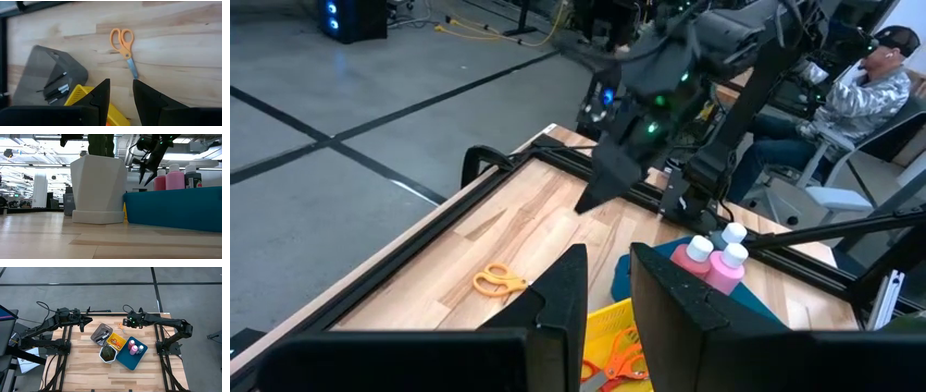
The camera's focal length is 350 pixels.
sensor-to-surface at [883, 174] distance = 365.8 cm
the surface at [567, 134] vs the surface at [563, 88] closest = the surface at [567, 134]
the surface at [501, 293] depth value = 49.6 cm
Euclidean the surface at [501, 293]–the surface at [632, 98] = 31.8 cm
